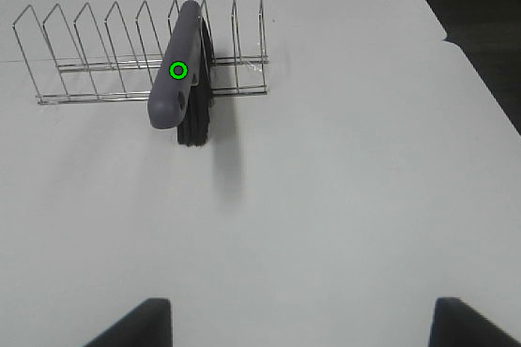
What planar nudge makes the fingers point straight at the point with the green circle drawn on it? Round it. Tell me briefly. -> You'd go 11 centimetres left and 4 centimetres up.
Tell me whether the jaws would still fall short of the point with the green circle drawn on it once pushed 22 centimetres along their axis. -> yep
